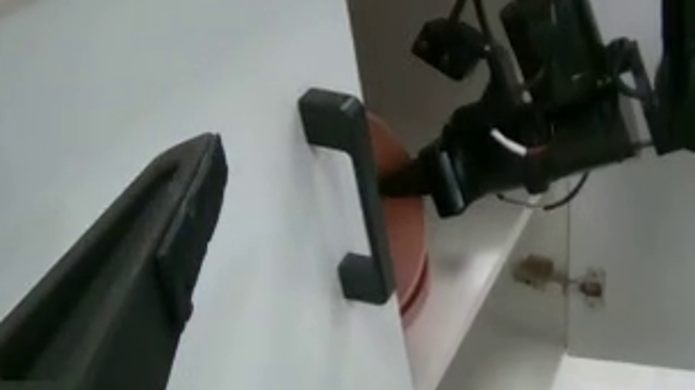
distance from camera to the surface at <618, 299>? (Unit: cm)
78.6 cm.
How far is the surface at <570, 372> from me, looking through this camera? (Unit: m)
0.872 m.
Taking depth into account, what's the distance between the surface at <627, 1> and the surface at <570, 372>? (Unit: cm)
47.5 cm.
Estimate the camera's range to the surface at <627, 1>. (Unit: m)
0.588 m.
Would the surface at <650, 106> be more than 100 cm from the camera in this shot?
No.
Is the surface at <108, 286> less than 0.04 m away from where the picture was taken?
No.
